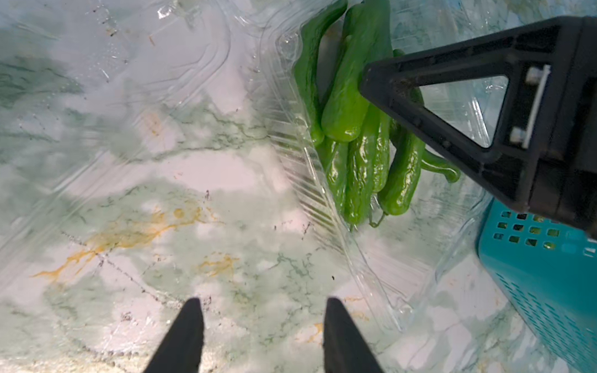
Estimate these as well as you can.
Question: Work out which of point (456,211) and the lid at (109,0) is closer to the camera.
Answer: the lid at (109,0)

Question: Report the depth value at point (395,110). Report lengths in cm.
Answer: 17.5 centimetres

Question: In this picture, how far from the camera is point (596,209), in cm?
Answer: 13.0 centimetres

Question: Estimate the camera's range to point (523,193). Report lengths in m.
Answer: 0.142 metres

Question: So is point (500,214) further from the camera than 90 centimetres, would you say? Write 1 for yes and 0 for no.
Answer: 0

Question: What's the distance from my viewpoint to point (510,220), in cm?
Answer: 35.4 centimetres

